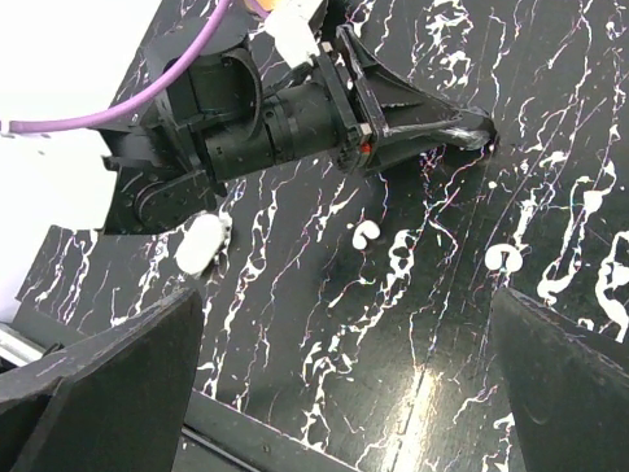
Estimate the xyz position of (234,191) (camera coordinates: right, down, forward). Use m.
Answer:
(-0.090, -0.050, 0.580)

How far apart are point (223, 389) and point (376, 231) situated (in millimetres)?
211

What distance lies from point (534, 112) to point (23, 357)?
0.661m

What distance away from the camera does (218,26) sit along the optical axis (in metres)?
0.330

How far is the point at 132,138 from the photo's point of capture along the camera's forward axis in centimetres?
36.6

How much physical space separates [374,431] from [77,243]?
0.489 metres

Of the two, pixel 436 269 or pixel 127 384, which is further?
pixel 436 269

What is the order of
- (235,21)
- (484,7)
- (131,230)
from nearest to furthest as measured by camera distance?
1. (235,21)
2. (131,230)
3. (484,7)

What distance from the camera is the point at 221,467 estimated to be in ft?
1.518

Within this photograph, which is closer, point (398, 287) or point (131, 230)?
point (131, 230)

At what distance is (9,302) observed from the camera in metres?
0.762

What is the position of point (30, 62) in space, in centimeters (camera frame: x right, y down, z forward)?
(-39.2, -24.0, 72.4)

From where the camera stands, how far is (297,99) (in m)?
0.397

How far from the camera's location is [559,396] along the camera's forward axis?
9.9cm

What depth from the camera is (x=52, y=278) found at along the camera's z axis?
696 millimetres

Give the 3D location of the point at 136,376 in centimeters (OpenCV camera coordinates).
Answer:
(-3.6, 2.9, 10.7)

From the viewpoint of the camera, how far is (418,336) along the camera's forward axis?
1.353 feet

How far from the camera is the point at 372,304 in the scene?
0.443 meters

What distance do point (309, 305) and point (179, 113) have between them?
211 millimetres

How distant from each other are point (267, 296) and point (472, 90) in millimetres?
279

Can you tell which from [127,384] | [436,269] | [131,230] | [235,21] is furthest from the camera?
[436,269]

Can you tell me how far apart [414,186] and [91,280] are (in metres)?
0.428

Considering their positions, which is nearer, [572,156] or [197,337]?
[197,337]
